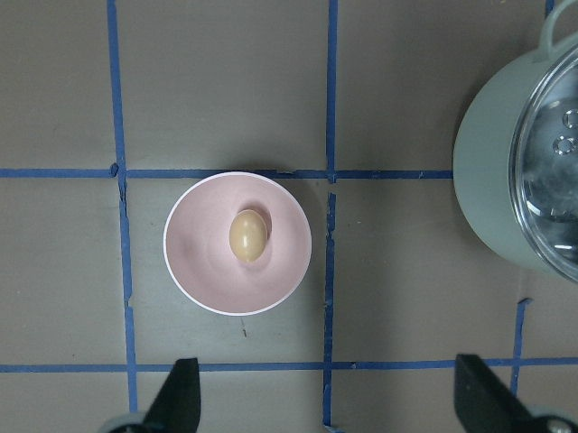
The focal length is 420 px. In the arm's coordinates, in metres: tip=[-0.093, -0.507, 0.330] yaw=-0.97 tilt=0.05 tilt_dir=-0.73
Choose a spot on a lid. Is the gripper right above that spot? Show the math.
Lid: at (545, 144)
Spot straight below the gripper: (292, 241)
Gap right in the picture ≈ 0.268 m
Gap up in the picture ≈ 0.101 m
Picture right, in the arm's axes = (cos(yaw), sin(yaw)) = (cos(-0.97), sin(-0.97)) = (0.565, -0.825)
Picture up, in the arm's axes = (-sin(yaw), cos(yaw)) = (0.825, 0.565)
Move = gap right · picture right + gap up · picture up = 0.268 · (0.565, -0.825) + 0.101 · (0.825, 0.565) = (0.235, -0.164) m
New position = tip + move = (-0.093, -0.507) + (0.235, -0.164) = (0.142, -0.671) m
Distance to move = √(0.235² + (-0.164)²) = 0.287 m
Lined up (within 0.02 m)? 0.287 ≥ 0.02, so no
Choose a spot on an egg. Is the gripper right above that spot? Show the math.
Egg: at (247, 232)
Spot straight below the gripper: (292, 241)
Gap right in the picture ≈ -0.049 m
Gap up in the picture ≈ 0.014 m
Picture right, in the arm's axes = (cos(yaw), sin(yaw)) = (cos(-0.97), sin(-0.97)) = (0.565, -0.825)
Picture up, in the arm's axes = (-sin(yaw), cos(yaw)) = (0.825, 0.565)
Move = gap right · picture right + gap up · picture up = -0.049 · (0.565, -0.825) + 0.014 · (0.825, 0.565) = (-0.016, 0.048) m
New position = tip + move = (-0.093, -0.507) + (-0.016, 0.048) = (-0.109, -0.459) m
Distance to move = √((-0.016)² + 0.048²) = 0.051 m
Lined up (within 0.02 m)? 0.051 ≥ 0.02, so no
